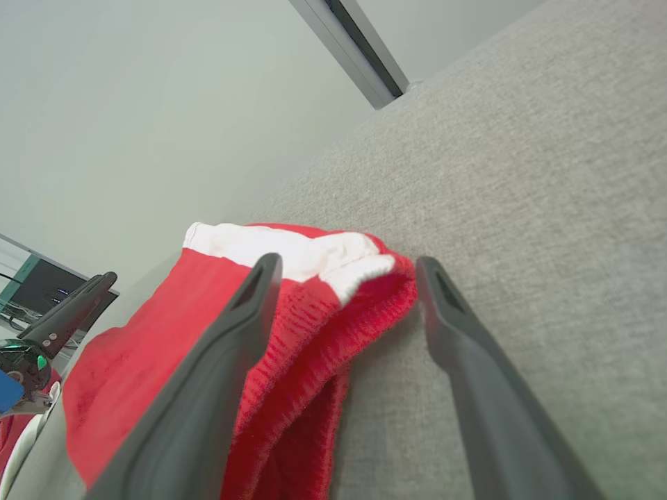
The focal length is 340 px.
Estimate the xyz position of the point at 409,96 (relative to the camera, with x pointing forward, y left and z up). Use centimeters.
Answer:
(26.1, -5.9, 11.9)

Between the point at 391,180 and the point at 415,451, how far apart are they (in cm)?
13.5

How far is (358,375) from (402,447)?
0.031m

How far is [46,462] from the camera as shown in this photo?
0.318 metres

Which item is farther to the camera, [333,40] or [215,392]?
[333,40]

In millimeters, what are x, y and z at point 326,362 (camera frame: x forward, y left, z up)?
(120, 2, -39)

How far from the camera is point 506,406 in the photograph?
0.060m

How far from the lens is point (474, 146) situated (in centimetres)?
15.8

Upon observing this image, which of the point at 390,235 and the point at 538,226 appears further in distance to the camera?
the point at 390,235

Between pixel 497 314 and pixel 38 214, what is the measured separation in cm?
108.0

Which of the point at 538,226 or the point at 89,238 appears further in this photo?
the point at 89,238

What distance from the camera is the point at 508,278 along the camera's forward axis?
0.360ft

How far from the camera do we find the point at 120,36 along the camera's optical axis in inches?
20.71

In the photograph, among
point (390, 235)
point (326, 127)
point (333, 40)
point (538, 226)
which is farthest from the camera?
point (326, 127)

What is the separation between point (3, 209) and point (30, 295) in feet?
3.350

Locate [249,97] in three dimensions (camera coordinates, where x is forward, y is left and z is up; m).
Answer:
(0.575, 0.140, 0.255)

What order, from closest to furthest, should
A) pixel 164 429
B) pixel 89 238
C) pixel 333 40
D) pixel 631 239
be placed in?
1. pixel 164 429
2. pixel 631 239
3. pixel 333 40
4. pixel 89 238

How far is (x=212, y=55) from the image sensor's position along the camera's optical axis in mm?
532

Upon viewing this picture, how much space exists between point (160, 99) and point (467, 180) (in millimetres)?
618

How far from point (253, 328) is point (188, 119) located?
2.091 feet

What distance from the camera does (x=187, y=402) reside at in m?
0.064

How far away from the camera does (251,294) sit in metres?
0.093

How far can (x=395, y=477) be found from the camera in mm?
100
